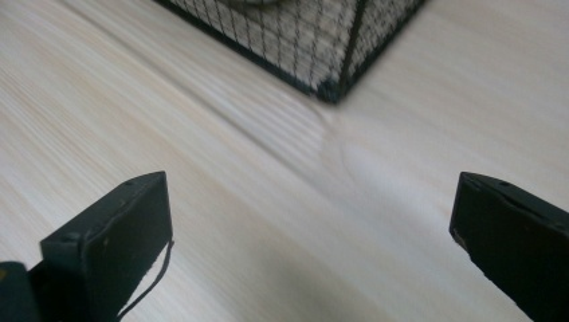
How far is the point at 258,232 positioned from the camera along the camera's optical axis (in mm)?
168

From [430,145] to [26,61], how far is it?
1.002 ft

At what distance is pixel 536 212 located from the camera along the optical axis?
6.4cm

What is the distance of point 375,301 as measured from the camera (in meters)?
0.154

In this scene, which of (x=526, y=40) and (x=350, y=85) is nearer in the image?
(x=350, y=85)

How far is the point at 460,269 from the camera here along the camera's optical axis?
15.9cm

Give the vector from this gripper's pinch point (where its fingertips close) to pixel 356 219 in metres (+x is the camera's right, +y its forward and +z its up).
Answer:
(0.034, 0.058, -0.026)

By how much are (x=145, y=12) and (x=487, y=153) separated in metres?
0.283

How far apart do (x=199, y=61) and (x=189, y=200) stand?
111 mm

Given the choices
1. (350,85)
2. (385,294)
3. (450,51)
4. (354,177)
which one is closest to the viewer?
(385,294)

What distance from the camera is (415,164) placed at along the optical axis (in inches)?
7.29

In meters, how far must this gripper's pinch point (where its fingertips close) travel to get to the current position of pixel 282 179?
0.070

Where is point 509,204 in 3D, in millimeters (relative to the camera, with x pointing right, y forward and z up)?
(54, 69, -10)

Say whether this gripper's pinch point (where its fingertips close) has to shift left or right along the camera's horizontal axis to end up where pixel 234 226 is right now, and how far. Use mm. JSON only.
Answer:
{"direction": "left", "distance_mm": 38}

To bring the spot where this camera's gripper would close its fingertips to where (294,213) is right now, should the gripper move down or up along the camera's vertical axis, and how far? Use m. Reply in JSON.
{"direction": "down", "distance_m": 0.023}

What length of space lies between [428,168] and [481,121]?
0.183 ft

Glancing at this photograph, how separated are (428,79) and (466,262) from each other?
0.420ft

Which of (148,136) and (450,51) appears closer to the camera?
(148,136)

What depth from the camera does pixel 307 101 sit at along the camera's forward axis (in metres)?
0.206

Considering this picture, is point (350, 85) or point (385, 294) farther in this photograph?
point (350, 85)

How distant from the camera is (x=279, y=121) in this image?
0.652 ft

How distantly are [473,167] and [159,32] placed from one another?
0.251 meters

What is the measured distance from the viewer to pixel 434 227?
0.553ft

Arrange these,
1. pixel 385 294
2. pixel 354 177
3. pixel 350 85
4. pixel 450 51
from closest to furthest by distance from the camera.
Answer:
pixel 385 294 < pixel 354 177 < pixel 350 85 < pixel 450 51

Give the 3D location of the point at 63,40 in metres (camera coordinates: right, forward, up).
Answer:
(-0.177, 0.233, 0.098)

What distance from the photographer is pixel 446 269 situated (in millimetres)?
159

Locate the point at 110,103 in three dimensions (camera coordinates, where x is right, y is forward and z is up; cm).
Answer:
(-12.2, 20.5, 4.1)
